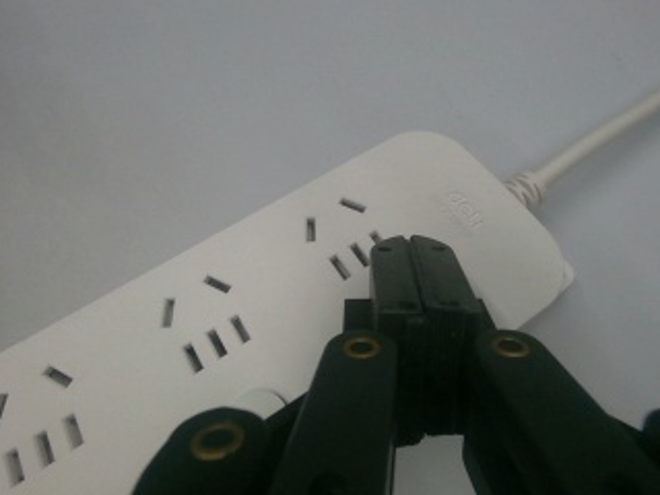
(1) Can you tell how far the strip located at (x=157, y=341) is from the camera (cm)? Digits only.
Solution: 11.3
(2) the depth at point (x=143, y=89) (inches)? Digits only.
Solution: 7.9
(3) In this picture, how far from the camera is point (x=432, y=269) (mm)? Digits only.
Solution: 83
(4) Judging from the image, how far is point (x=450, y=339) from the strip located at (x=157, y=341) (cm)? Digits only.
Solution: 7.4
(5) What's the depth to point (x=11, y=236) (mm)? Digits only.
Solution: 169
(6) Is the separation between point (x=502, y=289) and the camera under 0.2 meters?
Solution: yep
